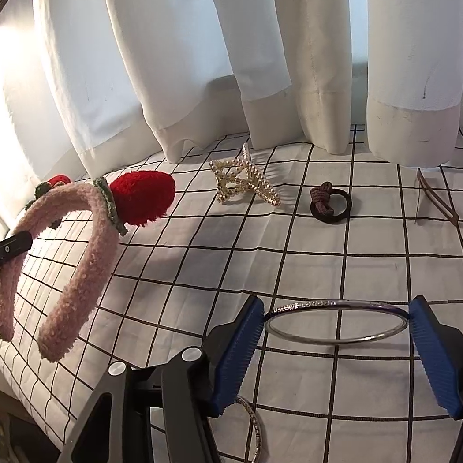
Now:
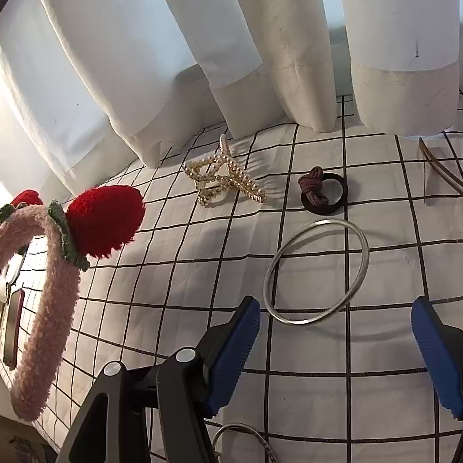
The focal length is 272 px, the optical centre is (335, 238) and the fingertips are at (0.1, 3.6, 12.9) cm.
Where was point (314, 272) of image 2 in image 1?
[314, 268]
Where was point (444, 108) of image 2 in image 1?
[443, 145]
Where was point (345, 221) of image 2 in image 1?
[346, 230]
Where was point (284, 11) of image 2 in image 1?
[317, 42]
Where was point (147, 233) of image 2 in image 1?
[163, 219]
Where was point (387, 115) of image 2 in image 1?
[393, 145]
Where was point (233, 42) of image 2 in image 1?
[268, 62]
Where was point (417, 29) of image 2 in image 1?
[427, 73]
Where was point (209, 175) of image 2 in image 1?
[231, 176]
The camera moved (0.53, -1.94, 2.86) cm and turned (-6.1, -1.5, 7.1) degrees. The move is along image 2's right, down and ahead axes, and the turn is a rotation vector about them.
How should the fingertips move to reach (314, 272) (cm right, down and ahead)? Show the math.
Match in image 1: (314, 268)
Lens distortion: small
With the camera's turn undone = (314, 268) rotated by (6.1, 1.5, -7.1) degrees = (323, 241)
Shift in y = 241 - 272 = -31 px
Pixels from centre = 241 - 238 = 3 px
Depth = (focal length · move down - pixels from centre · move ahead) / shift = (272 · (-1.94) - 3 · 2.86) / (-31) = (-527.68 - 8.58) / (-31) = -536.26 / (-31) = 17.3 cm
Right of the camera = (x - centre x) · depth / focal length = (314 - 335) · 17.3 / 272 = -1.3 cm
Down from the camera = (y - centre y) · depth / focal length = (272 - 238) · 17.3 / 272 = 2.2 cm
Offset = (right, down, depth) - fingertips = (-1.3, 2.2, 17.3) - (0.1, 3.6, 12.9) = (-1.4, -1.4, 4.4) cm
Between the fingers? no
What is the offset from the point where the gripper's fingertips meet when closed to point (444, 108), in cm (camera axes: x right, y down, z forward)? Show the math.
Match in image 1: (443, 145)
Lens distortion: too large to triangulate
Depth ≈ 19.8 cm
Right of the camera ≈ 9.2 cm
Down from the camera ≈ -11.0 cm
Offset = (right, down, depth) - fingertips = (9.2, -11.0, 19.8) - (0.1, 3.6, 12.9) = (9.1, -14.6, 6.9) cm
Between the fingers? no
